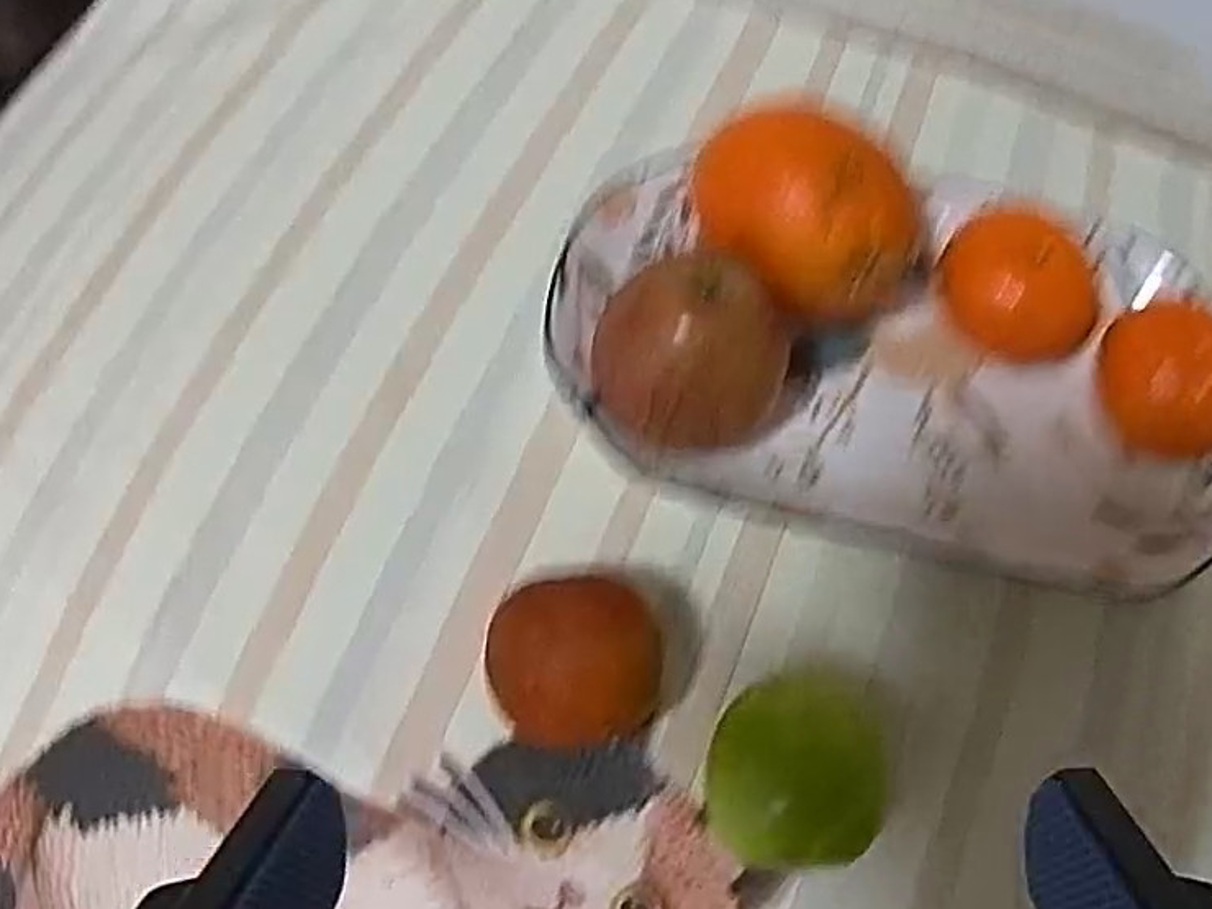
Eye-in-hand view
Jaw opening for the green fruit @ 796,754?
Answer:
51 millimetres.
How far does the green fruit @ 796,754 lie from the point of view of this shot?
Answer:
268 millimetres.
